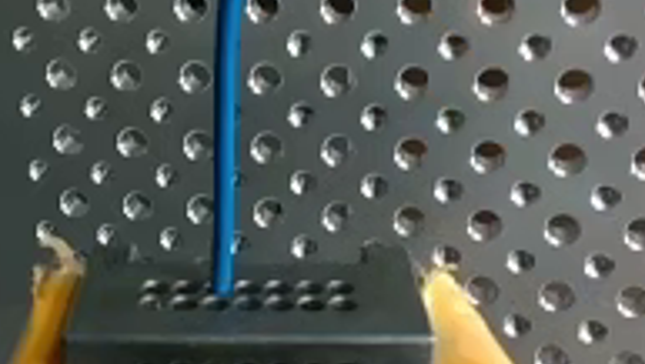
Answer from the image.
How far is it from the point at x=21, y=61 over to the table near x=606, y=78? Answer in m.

0.159 m

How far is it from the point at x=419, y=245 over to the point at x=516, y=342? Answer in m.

0.040 m

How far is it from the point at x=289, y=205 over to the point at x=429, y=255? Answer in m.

0.042 m

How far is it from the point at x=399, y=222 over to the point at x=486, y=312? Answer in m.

0.036 m

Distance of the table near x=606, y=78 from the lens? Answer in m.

0.263 m

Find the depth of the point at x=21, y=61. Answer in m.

0.282 m

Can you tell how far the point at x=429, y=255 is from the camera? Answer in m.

0.288 m

